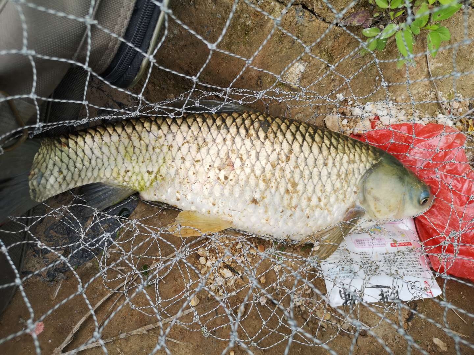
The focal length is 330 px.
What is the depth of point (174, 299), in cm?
26.3
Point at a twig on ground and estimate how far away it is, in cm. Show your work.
Pixel: (435, 86)
Endpoints: (426, 52), (445, 115)
Span in pixels = sqrt((445 - 426)**2 + (115 - 52)**2) = 66 px
Actual span ~ 6.5 cm
Distance = focal length * actual span / span in pixels = 330 * 6.5 / 66 = 32.5 cm
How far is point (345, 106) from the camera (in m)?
0.322
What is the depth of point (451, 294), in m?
0.295
